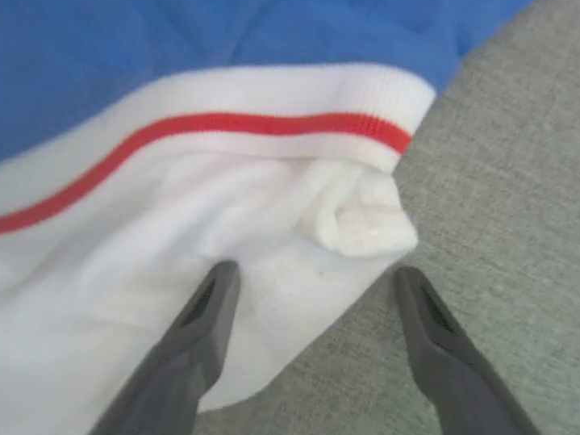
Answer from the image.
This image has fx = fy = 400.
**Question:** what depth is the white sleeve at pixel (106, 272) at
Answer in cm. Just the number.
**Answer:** 9.6

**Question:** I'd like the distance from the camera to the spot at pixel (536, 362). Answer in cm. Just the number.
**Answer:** 9.3

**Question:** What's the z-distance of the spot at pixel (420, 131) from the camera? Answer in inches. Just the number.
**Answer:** 3.9

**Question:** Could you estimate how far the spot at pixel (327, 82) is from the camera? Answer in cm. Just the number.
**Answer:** 9.5

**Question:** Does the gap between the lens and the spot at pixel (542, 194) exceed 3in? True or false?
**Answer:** true

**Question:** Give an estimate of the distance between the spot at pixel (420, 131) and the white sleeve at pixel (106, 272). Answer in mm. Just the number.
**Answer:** 84

